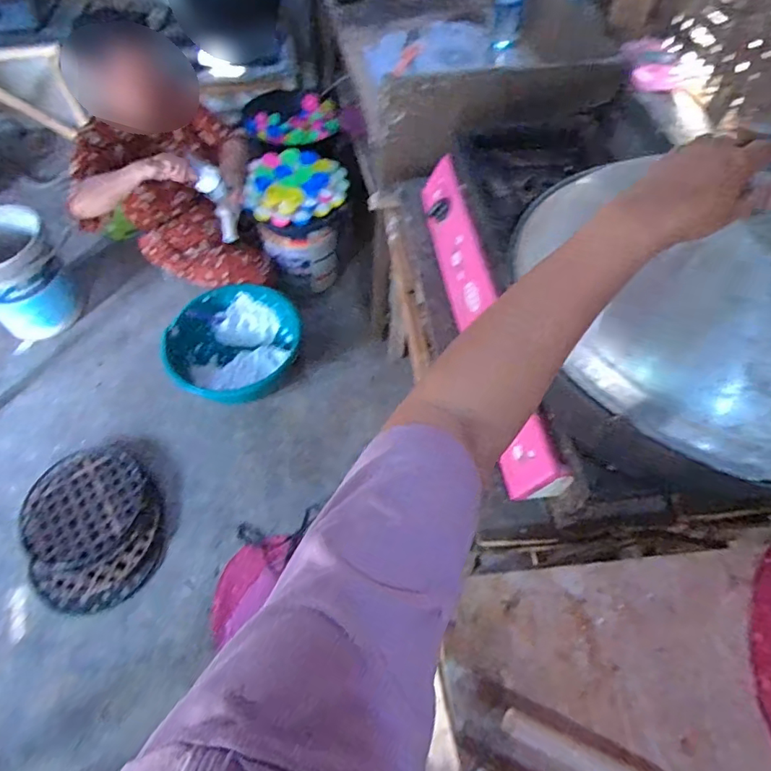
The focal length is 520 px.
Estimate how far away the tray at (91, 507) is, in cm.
144.7
